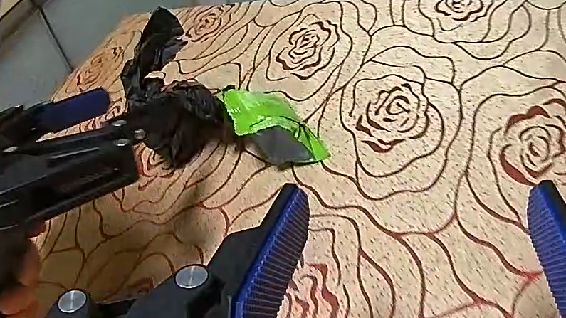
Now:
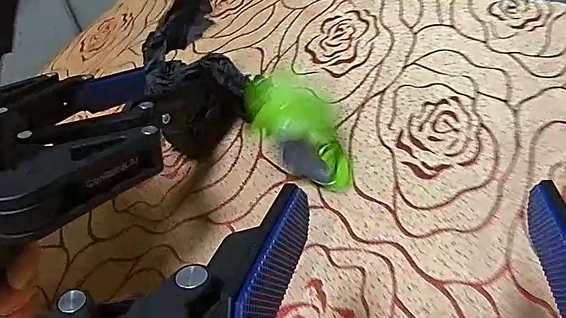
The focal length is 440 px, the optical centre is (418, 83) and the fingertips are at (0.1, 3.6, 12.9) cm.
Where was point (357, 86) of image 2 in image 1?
[322, 84]
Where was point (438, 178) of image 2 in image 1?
[393, 150]
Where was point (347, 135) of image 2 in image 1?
[315, 125]
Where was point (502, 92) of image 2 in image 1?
[447, 76]
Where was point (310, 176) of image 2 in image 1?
[284, 160]
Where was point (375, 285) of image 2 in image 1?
[343, 242]
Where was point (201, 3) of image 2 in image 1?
[172, 28]
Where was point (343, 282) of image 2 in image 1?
[317, 242]
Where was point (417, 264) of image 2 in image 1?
[377, 221]
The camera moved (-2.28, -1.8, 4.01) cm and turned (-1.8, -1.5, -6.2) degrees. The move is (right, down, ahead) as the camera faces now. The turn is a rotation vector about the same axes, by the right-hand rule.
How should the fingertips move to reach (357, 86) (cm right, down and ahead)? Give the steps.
In image 1: (322, 84)
Lens distortion: small
With the camera's turn undone = (322, 84) rotated by (1.8, 1.5, 6.2) degrees = (335, 61)
Shift in y = 61 - 86 = -25 px
Pixels from centre = 61 - 83 = -22 px
Depth = (focal length * move down - pixels from centre * move ahead) / shift = (440 * (-1.8) - (-22) * 4.01) / (-25) = (-792 - (-88.22)) / (-25) = -703.78 / (-25) = 28.2 cm
Right of the camera = (x - centre x) * depth / focal length = (357 - 418) * 28.2 / 440 = -3.9 cm
Down from the camera = (y - centre y) * depth / focal length = (86 - 83) * 28.2 / 440 = 0.2 cm
Offset = (right, down, depth) - fingertips = (-3.9, 0.2, 28.2) - (0.1, 3.6, 12.9) = (-4.0, -3.4, 15.3) cm
Between the fingers? no
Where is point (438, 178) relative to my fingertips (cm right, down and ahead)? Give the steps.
In image 1: (393, 150)
Lens distortion: small
With the camera's turn undone = (393, 150) rotated by (1.8, 1.5, 6.2) degrees = (398, 133)
Shift in y = 133 - 178 = -45 px
Pixels from centre = 133 - 83 = 50 px
Depth = (focal length * move down - pixels from centre * move ahead) / shift = (440 * (-1.8) - 50 * 4.01) / (-45) = (-792 - 200.5) / (-45) = -992.5 / (-45) = 22.1 cm
Right of the camera = (x - centre x) * depth / focal length = (438 - 418) * 22.1 / 440 = 1.0 cm
Down from the camera = (y - centre y) * depth / focal length = (178 - 83) * 22.1 / 440 = 4.8 cm
Offset = (right, down, depth) - fingertips = (1.0, 4.8, 22.1) - (0.1, 3.6, 12.9) = (0.9, 1.2, 9.2) cm
Between the fingers? no
